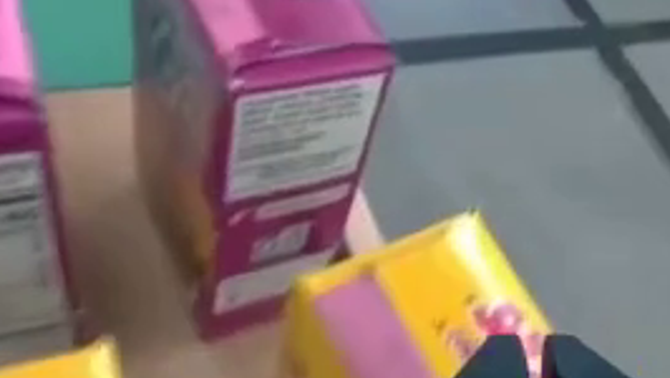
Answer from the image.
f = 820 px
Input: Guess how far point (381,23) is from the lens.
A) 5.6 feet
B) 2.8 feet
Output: A
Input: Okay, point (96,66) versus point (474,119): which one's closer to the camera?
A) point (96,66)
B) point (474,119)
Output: A
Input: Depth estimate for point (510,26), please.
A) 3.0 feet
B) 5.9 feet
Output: B
